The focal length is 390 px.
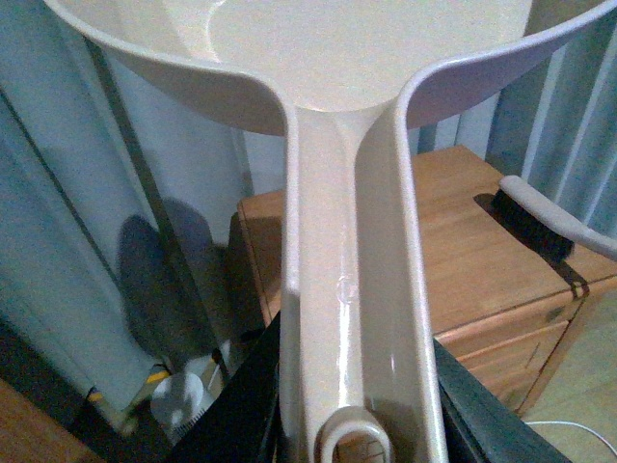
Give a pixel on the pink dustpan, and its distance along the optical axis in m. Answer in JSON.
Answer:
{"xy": [337, 39], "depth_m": 0.179}

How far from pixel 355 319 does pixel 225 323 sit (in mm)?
828

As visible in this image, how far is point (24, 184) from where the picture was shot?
629 mm

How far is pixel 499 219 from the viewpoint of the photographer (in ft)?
2.025

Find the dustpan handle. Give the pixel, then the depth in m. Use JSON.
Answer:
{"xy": [347, 318], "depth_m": 0.090}

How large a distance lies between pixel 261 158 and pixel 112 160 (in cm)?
25.5

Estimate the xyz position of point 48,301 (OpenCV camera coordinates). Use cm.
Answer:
(-48.1, 12.0, 70.7)

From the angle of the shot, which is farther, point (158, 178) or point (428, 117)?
point (158, 178)

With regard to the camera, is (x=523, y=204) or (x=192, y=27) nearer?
(x=192, y=27)

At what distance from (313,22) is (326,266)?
141 mm

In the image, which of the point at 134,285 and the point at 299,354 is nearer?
the point at 299,354

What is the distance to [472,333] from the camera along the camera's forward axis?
0.484 meters

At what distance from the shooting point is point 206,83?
0.329 ft

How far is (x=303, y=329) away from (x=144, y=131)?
55.3 centimetres

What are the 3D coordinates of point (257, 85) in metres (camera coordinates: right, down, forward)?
(-0.012, -0.037, 0.093)

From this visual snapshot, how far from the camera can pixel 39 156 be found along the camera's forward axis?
2.011 ft

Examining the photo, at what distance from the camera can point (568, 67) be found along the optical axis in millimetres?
746

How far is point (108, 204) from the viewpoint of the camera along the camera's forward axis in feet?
2.119

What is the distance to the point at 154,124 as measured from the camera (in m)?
0.552
